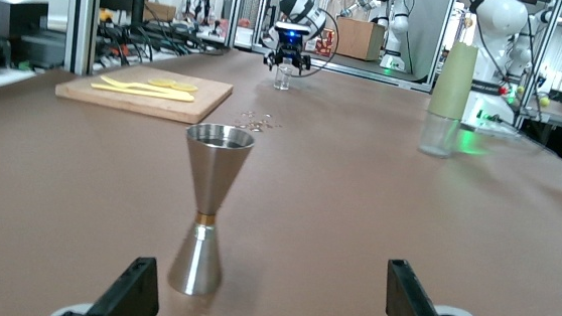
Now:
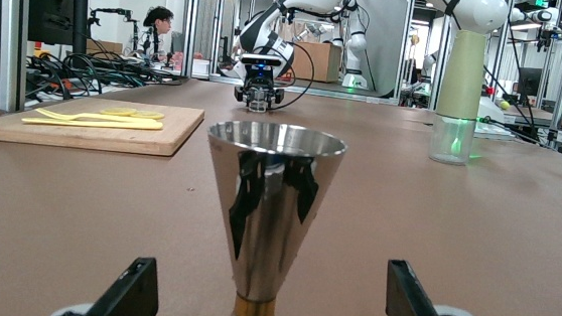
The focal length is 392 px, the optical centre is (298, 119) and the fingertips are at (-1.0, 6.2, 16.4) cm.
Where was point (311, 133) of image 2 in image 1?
[241, 132]
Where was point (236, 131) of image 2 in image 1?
[202, 130]
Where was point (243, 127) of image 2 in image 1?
[206, 127]
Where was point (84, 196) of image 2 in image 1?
[131, 148]
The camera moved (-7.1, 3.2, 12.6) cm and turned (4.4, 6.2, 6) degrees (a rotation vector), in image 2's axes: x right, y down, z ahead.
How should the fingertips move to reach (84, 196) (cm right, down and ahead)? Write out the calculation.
In image 1: (131, 148)
Lens distortion: small
Corrected for the turn = (131, 148) rotated by (-4.4, -6.2, -6) degrees = (82, 202)
Parallax in y = 202 - 196 = 6 px, too small to triangulate
Depth: about 33.8 cm
Right of the camera: about -18.7 cm
Down from the camera: about 6.8 cm
From the fingertips = (right, down, depth) - fingertips = (-18.7, 6.8, 33.8) - (-1.0, 6.2, 16.4) = (-17.7, 0.6, 17.4) cm
If I closed now, would that point be between the fingertips? no
